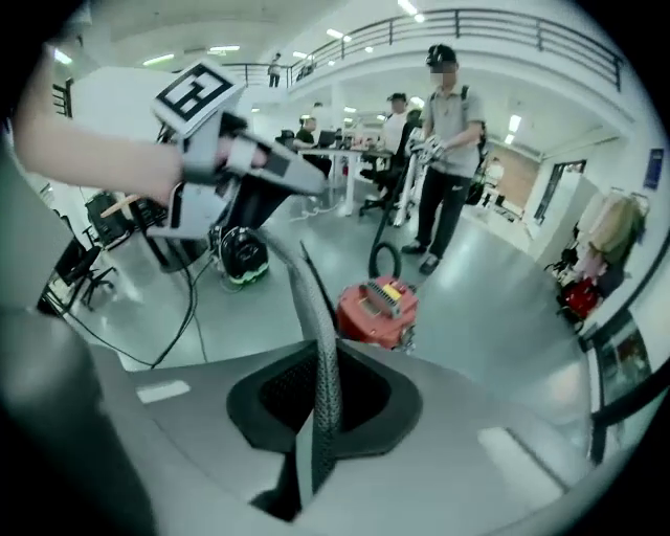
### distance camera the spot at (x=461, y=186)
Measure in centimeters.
85

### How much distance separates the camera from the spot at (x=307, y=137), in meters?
2.01

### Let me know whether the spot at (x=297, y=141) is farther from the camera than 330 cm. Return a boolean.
False

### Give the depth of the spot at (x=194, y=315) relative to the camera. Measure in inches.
30

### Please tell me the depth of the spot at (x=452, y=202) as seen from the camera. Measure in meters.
0.91

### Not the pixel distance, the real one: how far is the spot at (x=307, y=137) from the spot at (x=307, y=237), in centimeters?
176

